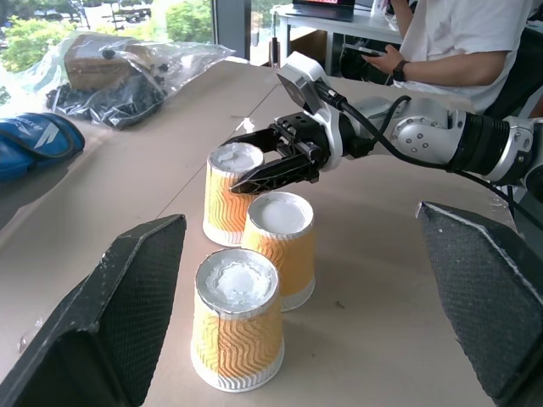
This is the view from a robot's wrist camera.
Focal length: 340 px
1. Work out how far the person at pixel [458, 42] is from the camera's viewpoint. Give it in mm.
Somewhere near 878 mm.
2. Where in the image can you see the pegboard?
I can't see the pegboard here.
